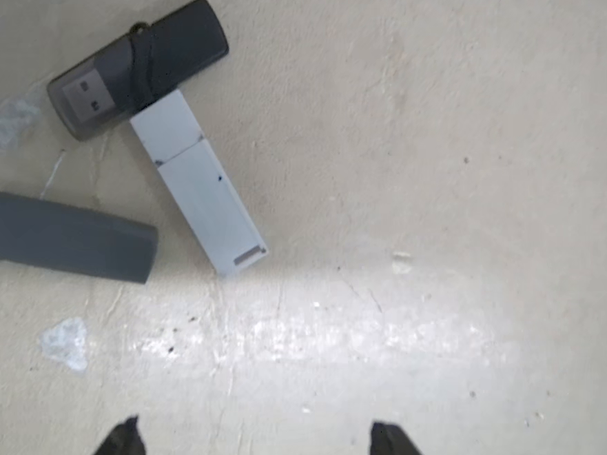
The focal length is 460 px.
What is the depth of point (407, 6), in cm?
14.6
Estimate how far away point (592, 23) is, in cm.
15.0
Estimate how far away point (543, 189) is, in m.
0.16
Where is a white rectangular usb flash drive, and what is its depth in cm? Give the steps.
Location: (169, 132)
Edge pixels: (153, 103), (245, 267)
Size in the image = √((245 - 153)² + (267 - 103)²) = 188 px
Real size ≈ 5.5 cm
Depth = focal length · real size / size in the image = 460 · 5.5 / 188 = 13.5 cm
